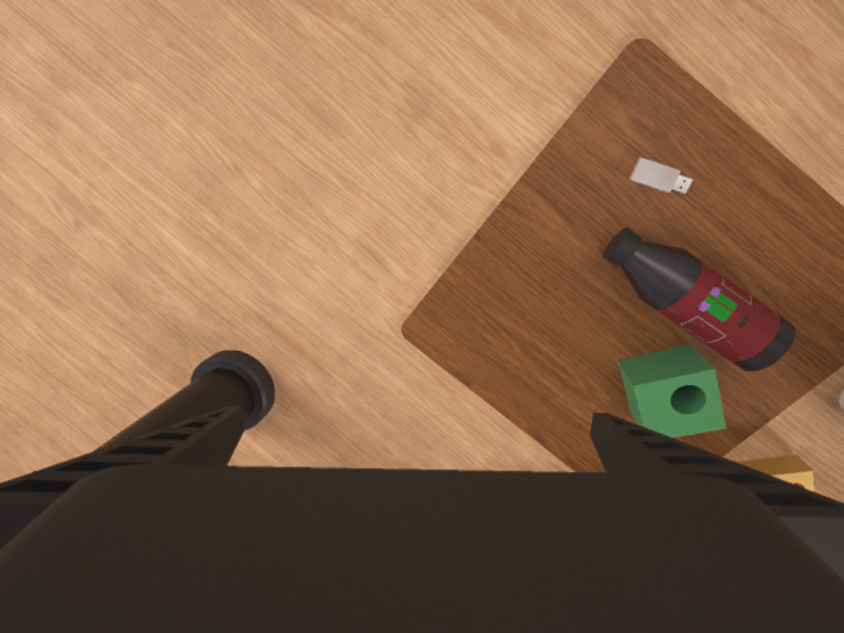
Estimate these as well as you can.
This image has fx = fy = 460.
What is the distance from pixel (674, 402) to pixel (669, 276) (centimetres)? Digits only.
11.8

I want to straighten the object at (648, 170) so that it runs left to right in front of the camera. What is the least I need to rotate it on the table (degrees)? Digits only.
18

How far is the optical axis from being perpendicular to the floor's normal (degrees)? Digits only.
70

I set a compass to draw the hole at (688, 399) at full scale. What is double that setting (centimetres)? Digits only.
2.7

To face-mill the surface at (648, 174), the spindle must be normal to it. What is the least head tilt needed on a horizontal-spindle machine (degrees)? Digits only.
90

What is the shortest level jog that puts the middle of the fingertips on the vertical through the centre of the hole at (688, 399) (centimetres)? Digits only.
20.9

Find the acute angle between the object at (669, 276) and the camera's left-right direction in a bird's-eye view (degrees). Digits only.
33

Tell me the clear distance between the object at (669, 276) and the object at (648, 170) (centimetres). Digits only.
3.9

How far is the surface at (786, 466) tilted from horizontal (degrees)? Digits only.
89

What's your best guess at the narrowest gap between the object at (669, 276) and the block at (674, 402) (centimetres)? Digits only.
0.9

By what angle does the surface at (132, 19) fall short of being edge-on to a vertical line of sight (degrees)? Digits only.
90

